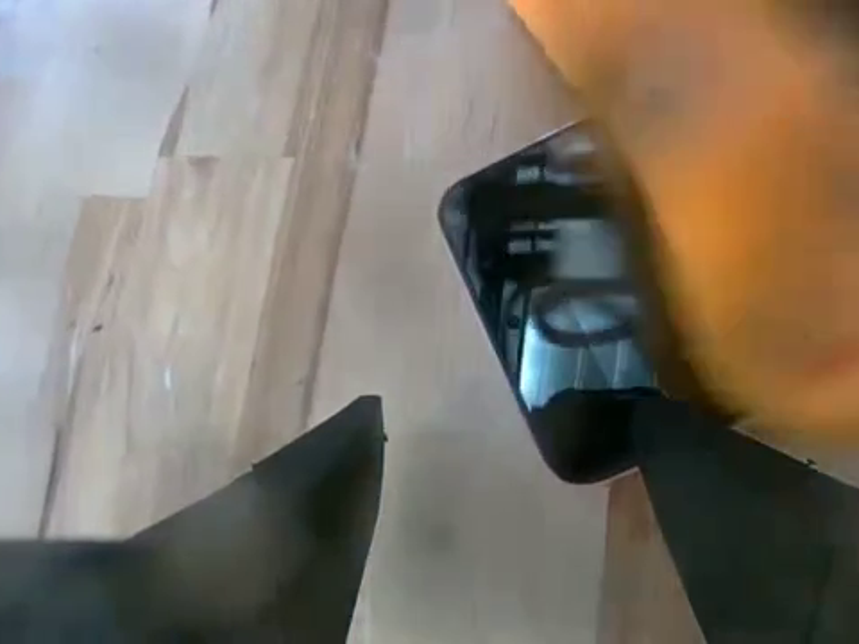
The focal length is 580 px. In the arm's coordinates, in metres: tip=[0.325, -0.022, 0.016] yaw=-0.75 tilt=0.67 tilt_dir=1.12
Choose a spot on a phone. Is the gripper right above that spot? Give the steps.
Phone: at (559, 349)
Where the gripper would land: (529, 437)
Gap right in the picture: about 0.007 m
Gap up in the picture: about 0.019 m
Picture right, in the arm's axes = (cos(yaw), sin(yaw)) = (cos(-0.75), sin(-0.75)) = (0.732, -0.682)
Picture up, in the arm's axes = (-sin(yaw), cos(yaw)) = (0.682, 0.732)
Move = gap right * picture right + gap up * picture up = 0.007 * (0.732, -0.682) + 0.019 * (0.682, 0.732) = (0.018, 0.009) m
New position = tip + move = (0.325, -0.022) + (0.018, 0.009) = (0.343, -0.013) m
Distance to move = sqrt(0.018^2 + 0.009^2) = 0.02012 m
Lined up (within 0.02 m)? 0.02012 >= 0.02, so no
